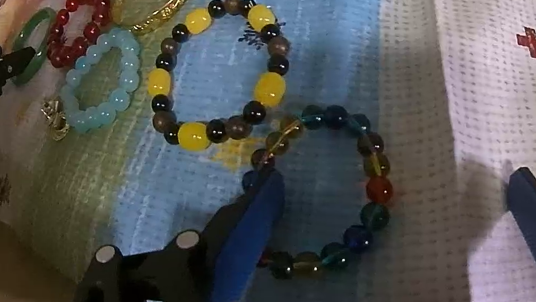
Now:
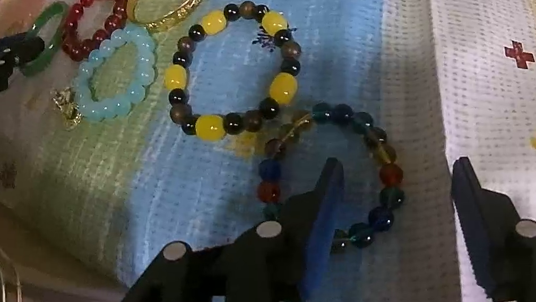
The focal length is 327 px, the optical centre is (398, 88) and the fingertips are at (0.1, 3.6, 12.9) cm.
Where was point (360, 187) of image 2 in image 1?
[357, 199]
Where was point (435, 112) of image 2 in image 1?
[441, 110]
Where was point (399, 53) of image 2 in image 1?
[400, 46]
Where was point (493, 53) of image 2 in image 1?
[504, 41]
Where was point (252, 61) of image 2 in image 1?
[237, 60]
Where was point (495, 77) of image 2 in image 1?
[506, 69]
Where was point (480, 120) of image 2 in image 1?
[491, 119]
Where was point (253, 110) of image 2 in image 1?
[238, 115]
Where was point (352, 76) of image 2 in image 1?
[347, 74]
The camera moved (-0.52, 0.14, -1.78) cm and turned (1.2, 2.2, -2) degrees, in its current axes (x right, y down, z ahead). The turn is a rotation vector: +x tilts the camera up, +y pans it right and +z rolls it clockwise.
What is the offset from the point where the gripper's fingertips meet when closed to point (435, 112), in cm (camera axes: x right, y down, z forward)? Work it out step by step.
Same point in image 1: (441, 110)
Lens distortion: small
With the camera's turn undone = (441, 110) rotated by (-1.2, -2.2, 2) degrees = (427, 118)
Shift in x = 427 - 435 = -8 px, too small to triangulate
Depth ≈ 14.7 cm
Right of the camera = (x - centre x) * depth / focal length = (435 - 398) * 14.7 / 327 = 1.7 cm
Down from the camera = (y - centre y) * depth / focal length = (112 - 88) * 14.7 / 327 = 1.1 cm
From the fingertips = (right, down, depth) - fingertips = (1.7, 1.1, 14.7) - (0.1, 3.6, 12.9) = (1.6, -2.5, 1.8) cm
Between the fingers? no
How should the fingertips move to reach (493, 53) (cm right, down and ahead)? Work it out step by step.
Same point in image 1: (504, 41)
Lens distortion: small
With the camera's turn undone = (504, 41) rotated by (-1.2, -2.2, 2) degrees = (491, 52)
Shift in x = 491 - 493 = -2 px, too small to triangulate
Depth ≈ 17.5 cm
Right of the camera ≈ 5.3 cm
Down from the camera ≈ -2.0 cm
From the fingertips = (right, down, depth) - fingertips = (5.3, -2.0, 17.5) - (0.1, 3.6, 12.9) = (5.2, -5.6, 4.6) cm
Between the fingers? no
